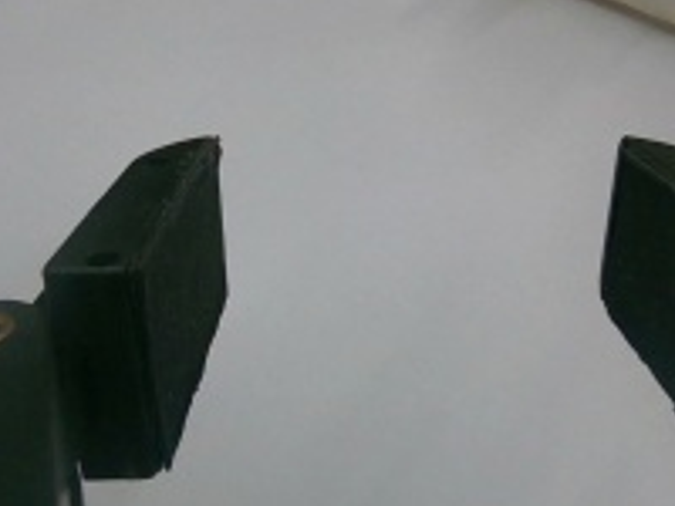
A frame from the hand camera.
Between the spot at pixel column 302, row 362 and the spot at pixel column 663, row 146, the greater distance from the camera belongs to the spot at pixel column 302, row 362.
Comparing the spot at pixel column 295, row 389 with the spot at pixel column 673, row 308, the nearer to the camera is the spot at pixel column 673, row 308.
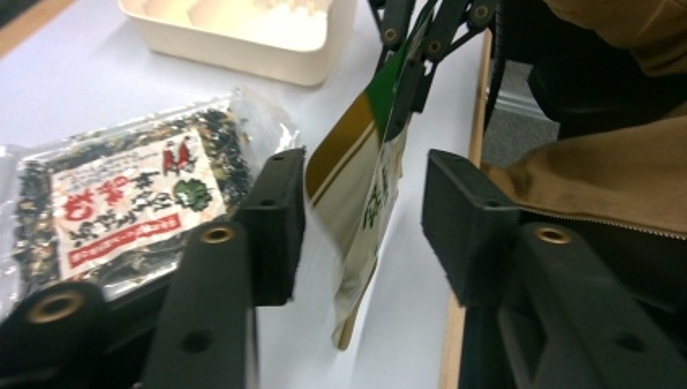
Between the spot at pixel column 54, row 46 and the spot at pixel column 91, row 164, the greater distance from the camera belongs to the spot at pixel column 54, row 46.
Comparing the spot at pixel column 86, row 274 with the spot at pixel column 313, row 148, the nearer to the camera is the spot at pixel column 86, row 274.
